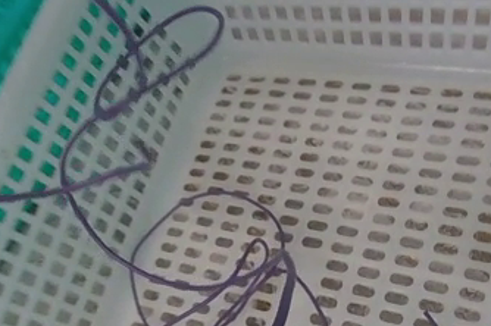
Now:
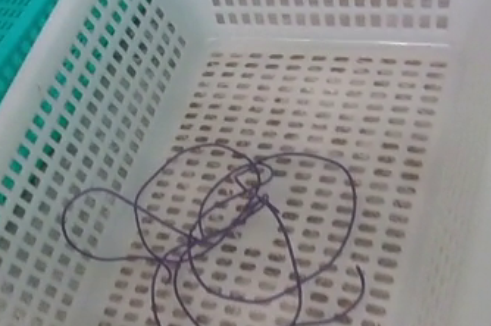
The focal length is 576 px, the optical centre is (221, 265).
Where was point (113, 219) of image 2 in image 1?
[110, 293]
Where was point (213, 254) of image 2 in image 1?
out of view
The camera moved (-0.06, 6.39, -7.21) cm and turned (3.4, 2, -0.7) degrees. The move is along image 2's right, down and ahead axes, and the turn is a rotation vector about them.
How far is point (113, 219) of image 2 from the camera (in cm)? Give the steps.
Match in image 1: (110, 293)
Lens distortion: small
With the camera's turn undone = (110, 293) rotated by (-3.4, -2, 0.7) degrees = (88, 326)
Disparity in y = 326 - 219 = 107 px
Pixels from centre = 326 - 265 = 61 px
Depth = (focal length * move down - pixels from centre * move ahead) / disparity = (576 * 6.39 - 61 * (-7.21)) / 107 = (3680.64 - (-439.81)) / 107 = 4120.45 / 107 = 38.5 cm
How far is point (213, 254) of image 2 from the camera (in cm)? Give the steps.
Match in image 1: out of view, so can't triangulate
Estimated depth: about 35.7 cm
